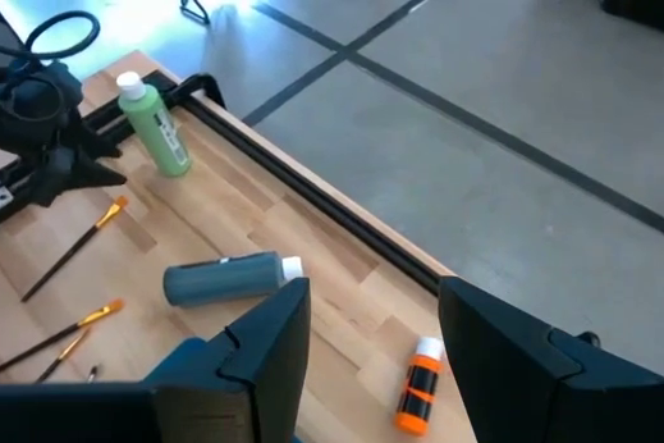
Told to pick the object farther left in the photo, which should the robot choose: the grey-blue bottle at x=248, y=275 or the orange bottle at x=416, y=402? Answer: The grey-blue bottle.
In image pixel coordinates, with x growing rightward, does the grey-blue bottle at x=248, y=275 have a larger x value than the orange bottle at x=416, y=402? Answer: No.
